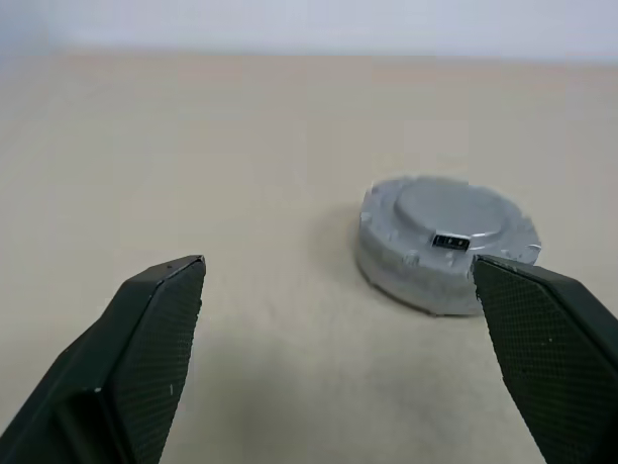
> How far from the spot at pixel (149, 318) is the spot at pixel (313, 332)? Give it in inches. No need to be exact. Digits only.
5
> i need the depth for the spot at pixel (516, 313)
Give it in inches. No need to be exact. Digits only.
3
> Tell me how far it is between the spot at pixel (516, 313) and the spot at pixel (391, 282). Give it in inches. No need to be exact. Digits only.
4
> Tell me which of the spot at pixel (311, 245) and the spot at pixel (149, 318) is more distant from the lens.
spot at pixel (311, 245)
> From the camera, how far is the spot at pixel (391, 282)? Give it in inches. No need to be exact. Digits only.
8
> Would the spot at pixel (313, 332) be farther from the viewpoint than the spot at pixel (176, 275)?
yes
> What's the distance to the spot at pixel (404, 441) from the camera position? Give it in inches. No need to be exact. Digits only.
6
